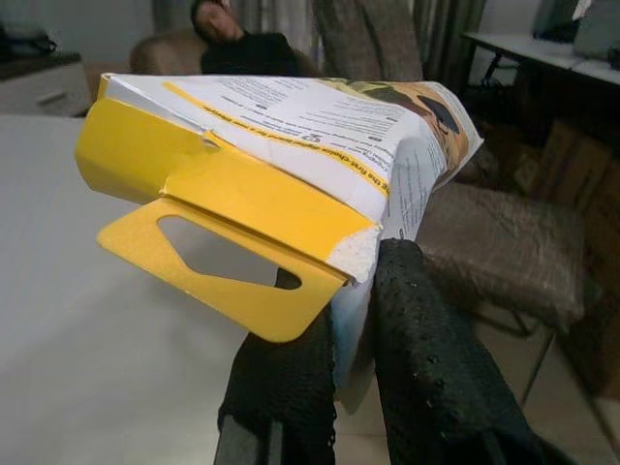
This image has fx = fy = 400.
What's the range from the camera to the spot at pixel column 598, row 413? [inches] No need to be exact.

38 inches.

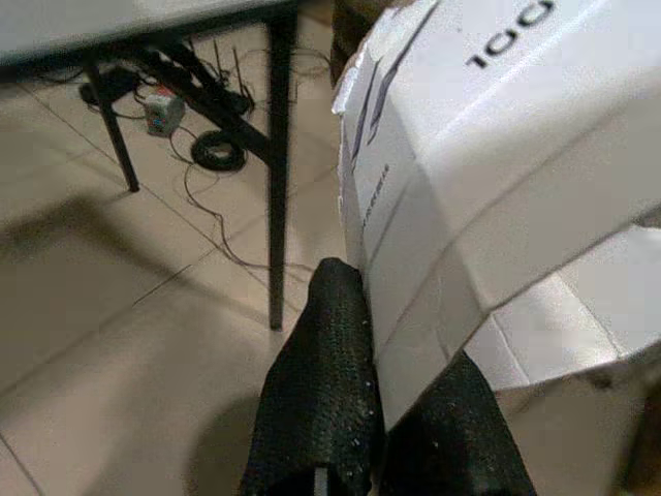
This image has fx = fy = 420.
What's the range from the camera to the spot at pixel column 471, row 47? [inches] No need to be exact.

3 inches.

